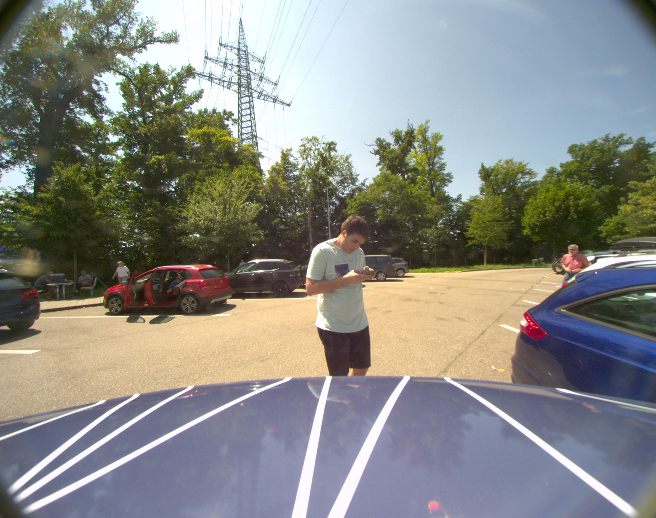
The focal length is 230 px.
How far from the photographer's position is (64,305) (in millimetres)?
9294

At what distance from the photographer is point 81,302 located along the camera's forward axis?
9.91m

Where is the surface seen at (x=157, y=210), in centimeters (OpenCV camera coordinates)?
(-1504, -443, 2015)

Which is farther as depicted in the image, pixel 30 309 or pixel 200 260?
pixel 200 260

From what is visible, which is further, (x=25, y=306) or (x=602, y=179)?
(x=602, y=179)

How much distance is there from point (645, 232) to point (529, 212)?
14481 millimetres

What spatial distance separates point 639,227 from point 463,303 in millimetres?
17623

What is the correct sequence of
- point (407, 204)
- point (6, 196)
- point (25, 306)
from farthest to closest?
point (407, 204)
point (6, 196)
point (25, 306)

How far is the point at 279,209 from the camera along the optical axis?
24.1 metres

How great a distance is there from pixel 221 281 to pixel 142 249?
1670 centimetres

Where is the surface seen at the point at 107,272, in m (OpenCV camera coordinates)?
(-17.59, 0.88, 18.28)

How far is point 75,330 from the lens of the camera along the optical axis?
6110mm

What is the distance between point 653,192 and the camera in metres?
14.1

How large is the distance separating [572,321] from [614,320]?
26 cm

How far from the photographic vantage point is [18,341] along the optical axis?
5.29 meters

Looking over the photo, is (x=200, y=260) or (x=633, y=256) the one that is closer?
(x=633, y=256)

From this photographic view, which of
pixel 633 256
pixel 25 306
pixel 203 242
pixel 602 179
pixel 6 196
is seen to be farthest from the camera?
pixel 602 179

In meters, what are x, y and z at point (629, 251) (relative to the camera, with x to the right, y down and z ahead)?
(9.52, -0.34, 7.32)

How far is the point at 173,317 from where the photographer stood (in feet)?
23.5

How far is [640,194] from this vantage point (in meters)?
14.5

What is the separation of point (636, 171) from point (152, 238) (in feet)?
262

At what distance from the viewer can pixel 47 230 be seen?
36.4 ft

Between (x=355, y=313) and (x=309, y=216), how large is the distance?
24432 mm
